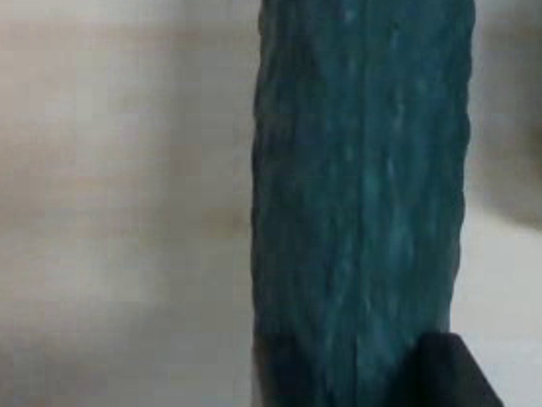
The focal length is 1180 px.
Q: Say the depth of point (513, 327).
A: It's about 0.276 meters away.
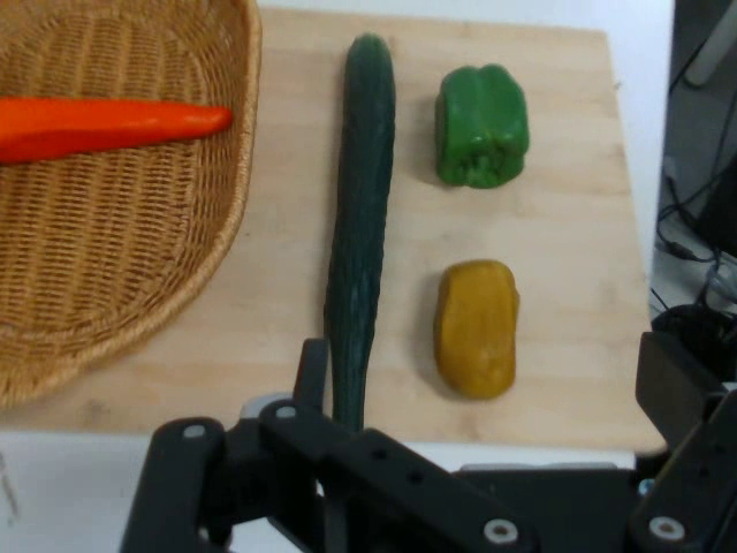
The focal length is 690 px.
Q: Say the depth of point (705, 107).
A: It's about 1.344 meters away.
